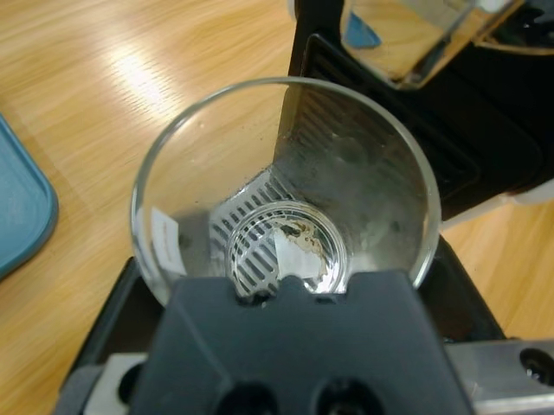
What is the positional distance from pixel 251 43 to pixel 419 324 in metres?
0.273

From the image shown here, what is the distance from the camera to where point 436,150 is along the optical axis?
0.078 meters

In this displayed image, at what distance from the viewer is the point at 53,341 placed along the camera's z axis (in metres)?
0.133

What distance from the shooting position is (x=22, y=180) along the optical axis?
0.157 m

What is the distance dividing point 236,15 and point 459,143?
0.271 metres

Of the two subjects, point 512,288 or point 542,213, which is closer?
point 512,288

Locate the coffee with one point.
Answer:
(303, 251)

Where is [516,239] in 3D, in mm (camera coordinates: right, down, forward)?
(192, 12, 209)

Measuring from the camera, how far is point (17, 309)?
0.441 ft

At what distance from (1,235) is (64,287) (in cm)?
5.0

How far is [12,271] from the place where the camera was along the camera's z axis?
0.461ft

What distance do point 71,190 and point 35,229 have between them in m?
0.030

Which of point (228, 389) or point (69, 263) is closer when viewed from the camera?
point (228, 389)

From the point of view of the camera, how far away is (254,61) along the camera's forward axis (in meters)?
0.231

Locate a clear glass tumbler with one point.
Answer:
(286,173)

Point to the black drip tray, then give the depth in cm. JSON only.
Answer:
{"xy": [485, 312], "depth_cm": 6.9}

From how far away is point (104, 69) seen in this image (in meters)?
0.200

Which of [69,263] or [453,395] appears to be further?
[69,263]

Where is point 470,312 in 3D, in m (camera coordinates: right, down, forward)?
(0.052, 0.025, 0.071)

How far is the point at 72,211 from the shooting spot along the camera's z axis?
158 mm
